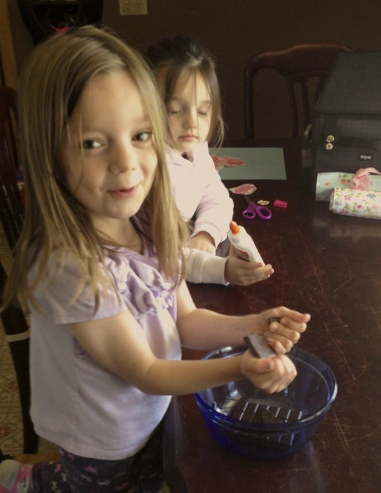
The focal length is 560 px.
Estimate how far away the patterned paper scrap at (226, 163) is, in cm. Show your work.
Opposite edges: (215, 166), (242, 160)
Real span parallel to the image plane ≈ 8.4 cm
Span in the image = √((242 - 215)² + (166 - 160)²) = 28 px
Depth = focal length × real span / span in the image = 560 × 8.4 / 28 = 168.0 cm
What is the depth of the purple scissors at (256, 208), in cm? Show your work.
Opposite edges: (242, 213), (271, 213)
Real span parallel to the image plane ≈ 7.3 cm
Span in the image = 271 - 242 = 29 px
Depth = focal length × real span / span in the image = 560 × 7.3 / 29 = 141.0 cm
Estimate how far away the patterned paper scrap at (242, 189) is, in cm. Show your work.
Opposite edges: (228, 189), (256, 189)
Real span parallel to the image plane ≈ 7.4 cm
Span in the image = 256 - 228 = 28 px
Depth = focal length × real span / span in the image = 560 × 7.4 / 28 = 148.0 cm
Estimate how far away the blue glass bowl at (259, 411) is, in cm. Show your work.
Opposite edges: (213, 436), (336, 378)
Real span parallel to the image plane ≈ 19.7 cm
Span in the image = √((336 - 213)² + (436 - 378)²) = 136 px
Depth = focal length × real span / span in the image = 560 × 19.7 / 136 = 81.1 cm
